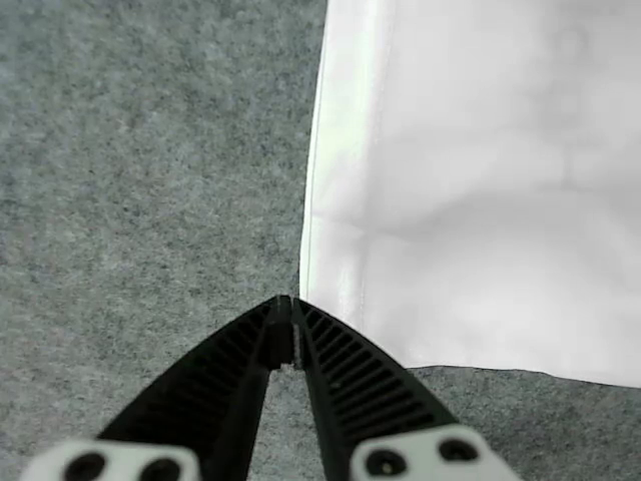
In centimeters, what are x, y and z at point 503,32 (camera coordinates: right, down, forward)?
(5.9, -6.1, 13.8)

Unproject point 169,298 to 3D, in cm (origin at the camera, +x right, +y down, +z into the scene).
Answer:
(-5.5, 2.5, 17.9)

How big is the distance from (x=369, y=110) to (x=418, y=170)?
2.7cm

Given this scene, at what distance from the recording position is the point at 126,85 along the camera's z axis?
145 millimetres

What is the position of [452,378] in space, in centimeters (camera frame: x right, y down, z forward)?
(6.2, 6.1, 19.5)

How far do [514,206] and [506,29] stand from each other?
0.06 meters

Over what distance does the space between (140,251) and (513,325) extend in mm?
149

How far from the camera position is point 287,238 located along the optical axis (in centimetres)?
16.8

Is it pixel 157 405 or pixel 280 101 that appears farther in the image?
pixel 280 101

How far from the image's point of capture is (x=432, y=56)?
0.14m

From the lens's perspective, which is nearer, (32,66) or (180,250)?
(32,66)

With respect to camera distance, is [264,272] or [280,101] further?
[264,272]

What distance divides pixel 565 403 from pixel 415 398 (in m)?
0.15

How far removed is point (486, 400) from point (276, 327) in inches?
5.09

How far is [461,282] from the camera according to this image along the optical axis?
175 mm

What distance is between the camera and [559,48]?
0.14 metres

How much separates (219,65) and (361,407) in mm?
109

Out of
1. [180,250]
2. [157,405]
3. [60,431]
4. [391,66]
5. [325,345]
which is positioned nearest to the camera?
[157,405]

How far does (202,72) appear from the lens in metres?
0.14

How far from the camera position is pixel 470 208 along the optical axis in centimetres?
16.2

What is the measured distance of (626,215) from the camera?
0.536 feet

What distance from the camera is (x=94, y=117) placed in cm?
15.0

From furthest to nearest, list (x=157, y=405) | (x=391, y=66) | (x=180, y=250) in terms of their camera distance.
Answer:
(x=180, y=250) > (x=391, y=66) > (x=157, y=405)
